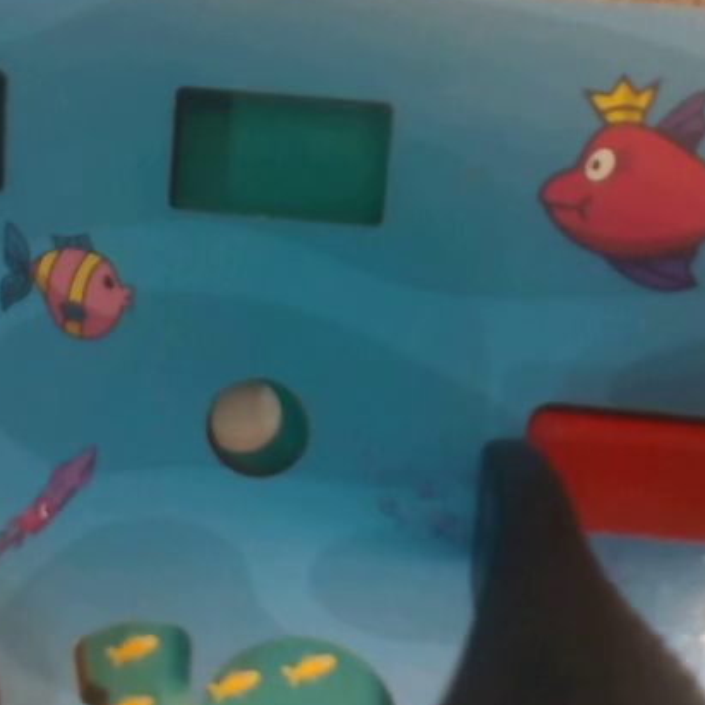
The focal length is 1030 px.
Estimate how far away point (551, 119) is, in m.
0.122
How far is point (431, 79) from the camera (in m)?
0.122
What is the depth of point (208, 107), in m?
0.122
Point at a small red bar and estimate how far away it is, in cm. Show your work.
Pixel: (647, 476)
Edge pixels: (672, 538), (684, 418)
Size in pixels = sqrt((684 - 672)^2 + (538 - 418)^2) = 121 px
Actual size: about 1.5 cm
Distance = focal length * actual size / size in pixels = 1030 * 1.5 / 121 = 12.8 cm
